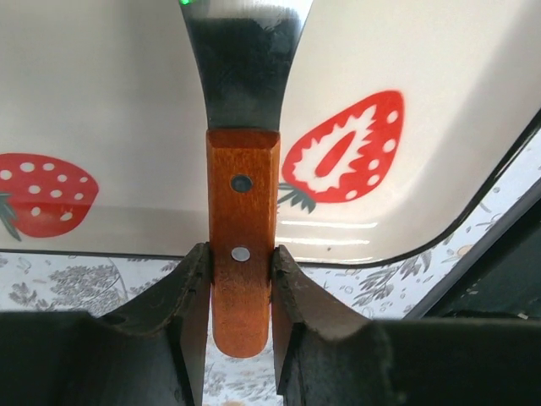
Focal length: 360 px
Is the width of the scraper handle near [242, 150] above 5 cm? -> No
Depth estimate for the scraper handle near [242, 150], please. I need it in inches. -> 4.4 in
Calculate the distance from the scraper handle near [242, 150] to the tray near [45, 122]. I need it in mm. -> 83 mm
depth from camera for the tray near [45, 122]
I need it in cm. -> 13.9 cm
